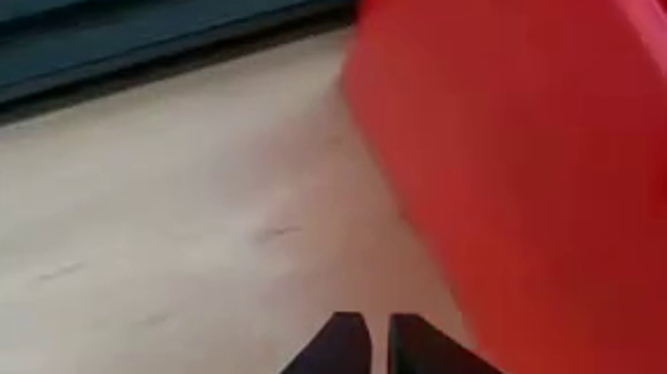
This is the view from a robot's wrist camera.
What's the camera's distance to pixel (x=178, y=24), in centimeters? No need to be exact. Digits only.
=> 16
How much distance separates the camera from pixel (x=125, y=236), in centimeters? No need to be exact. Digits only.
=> 16
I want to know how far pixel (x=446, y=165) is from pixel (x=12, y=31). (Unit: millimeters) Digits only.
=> 90
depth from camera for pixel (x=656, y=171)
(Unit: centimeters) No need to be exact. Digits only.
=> 9
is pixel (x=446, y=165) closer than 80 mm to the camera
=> no
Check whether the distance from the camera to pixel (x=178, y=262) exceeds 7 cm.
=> yes
